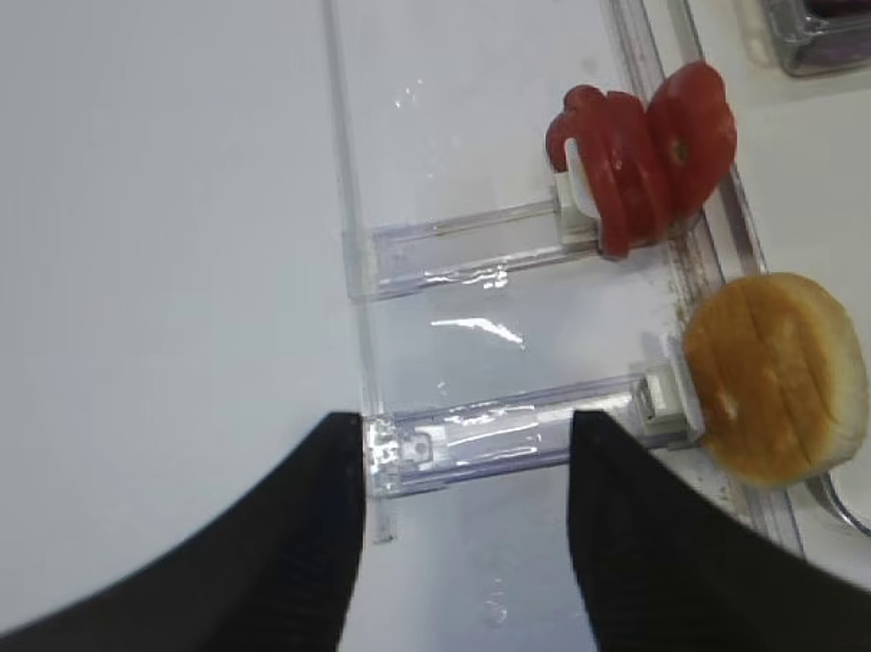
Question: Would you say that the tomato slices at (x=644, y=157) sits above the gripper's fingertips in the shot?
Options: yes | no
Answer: yes

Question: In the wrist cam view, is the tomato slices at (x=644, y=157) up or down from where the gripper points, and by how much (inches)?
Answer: 0.5 inches up

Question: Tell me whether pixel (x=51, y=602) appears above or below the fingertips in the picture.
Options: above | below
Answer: below

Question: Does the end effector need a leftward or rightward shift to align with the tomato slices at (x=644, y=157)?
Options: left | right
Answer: right

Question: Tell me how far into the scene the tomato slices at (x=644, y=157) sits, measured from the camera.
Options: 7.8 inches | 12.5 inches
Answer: 12.5 inches

